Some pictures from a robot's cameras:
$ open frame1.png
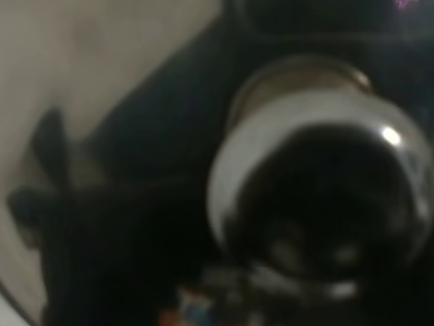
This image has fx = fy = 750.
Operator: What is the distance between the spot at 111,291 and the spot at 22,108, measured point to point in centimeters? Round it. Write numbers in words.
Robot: two centimetres
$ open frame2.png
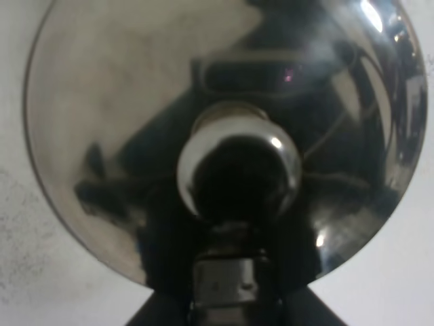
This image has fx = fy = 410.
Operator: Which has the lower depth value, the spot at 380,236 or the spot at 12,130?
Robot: the spot at 12,130
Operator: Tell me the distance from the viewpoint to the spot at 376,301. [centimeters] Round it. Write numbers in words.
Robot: twenty-one centimetres
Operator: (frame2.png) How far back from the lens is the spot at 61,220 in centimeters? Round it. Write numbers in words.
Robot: seventeen centimetres
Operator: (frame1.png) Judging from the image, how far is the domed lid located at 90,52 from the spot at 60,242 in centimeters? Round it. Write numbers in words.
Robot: two centimetres
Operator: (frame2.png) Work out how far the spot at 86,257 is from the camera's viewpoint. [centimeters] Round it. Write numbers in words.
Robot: nineteen centimetres
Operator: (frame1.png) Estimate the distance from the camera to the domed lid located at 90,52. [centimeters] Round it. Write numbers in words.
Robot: seven centimetres
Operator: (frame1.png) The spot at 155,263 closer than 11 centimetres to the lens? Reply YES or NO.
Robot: YES
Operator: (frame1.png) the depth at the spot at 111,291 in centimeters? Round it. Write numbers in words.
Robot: eight centimetres
